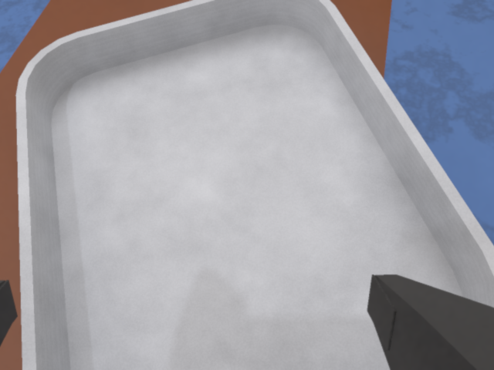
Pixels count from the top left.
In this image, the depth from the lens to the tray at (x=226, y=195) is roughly 22.6 cm.
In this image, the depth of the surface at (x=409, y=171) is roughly 21.0 cm.
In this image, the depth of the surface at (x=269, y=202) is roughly 22.2 cm.
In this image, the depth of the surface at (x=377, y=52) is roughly 27.5 cm.
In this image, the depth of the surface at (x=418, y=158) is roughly 19.9 cm.
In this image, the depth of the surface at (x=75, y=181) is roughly 23.7 cm.
